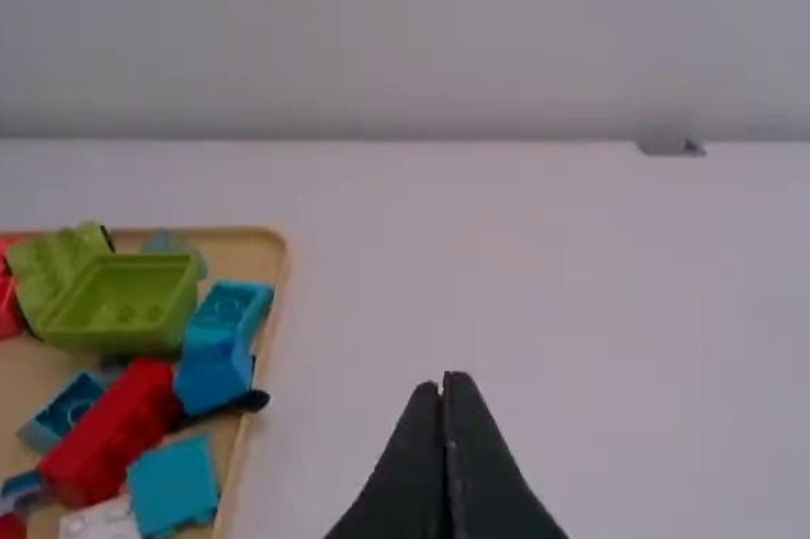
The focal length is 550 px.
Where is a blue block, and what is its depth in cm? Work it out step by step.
Location: (213, 349)
Edge pixels: (184, 340), (253, 356)
Span in pixels = sqrt((253 - 184)**2 + (356 - 340)**2) = 71 px
Physical span ~ 4.0 cm
Depth = focal length * physical span / span in pixels = 550 * 4.0 / 71 = 31.0 cm
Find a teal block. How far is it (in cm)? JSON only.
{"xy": [173, 486], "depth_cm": 23.8}
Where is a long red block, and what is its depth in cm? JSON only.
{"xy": [117, 434], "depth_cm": 25.2}
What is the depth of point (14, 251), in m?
0.362
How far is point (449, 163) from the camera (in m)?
0.529
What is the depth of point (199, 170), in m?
0.510
